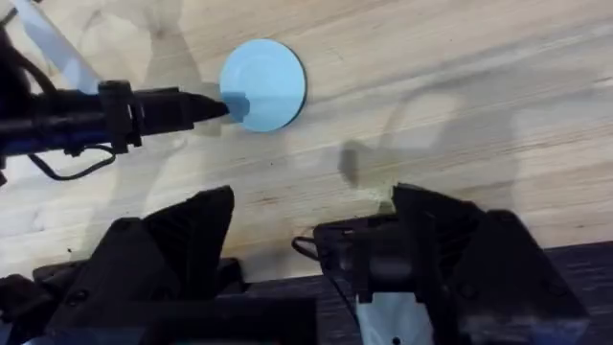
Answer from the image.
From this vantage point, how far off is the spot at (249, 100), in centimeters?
45.2
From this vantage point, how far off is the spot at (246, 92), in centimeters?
45.1
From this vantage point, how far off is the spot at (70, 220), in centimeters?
56.0
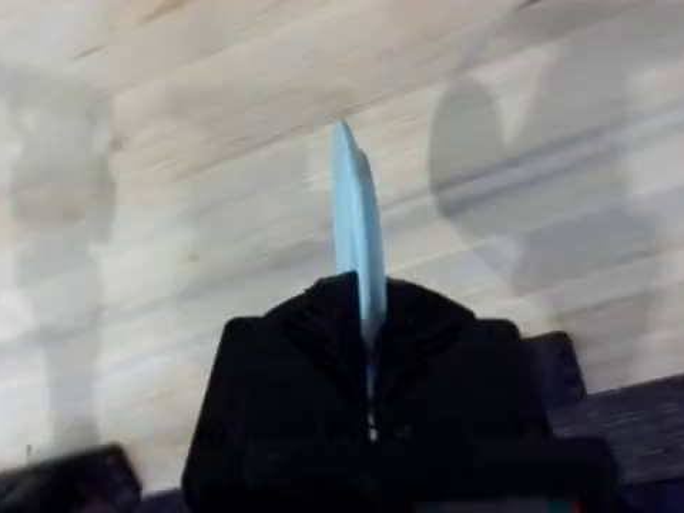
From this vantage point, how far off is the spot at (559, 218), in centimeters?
43.6
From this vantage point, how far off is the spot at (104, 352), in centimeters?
57.3
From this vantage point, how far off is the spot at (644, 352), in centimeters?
45.1
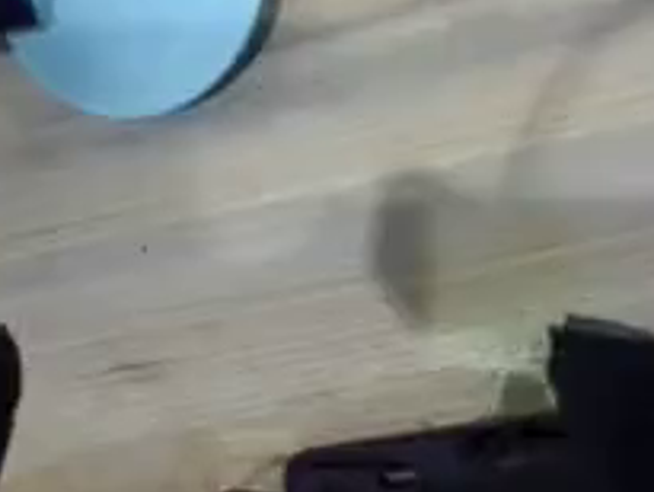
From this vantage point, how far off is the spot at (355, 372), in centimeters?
45.0
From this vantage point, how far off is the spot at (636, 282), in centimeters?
42.4
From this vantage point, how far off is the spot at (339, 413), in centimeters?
45.3
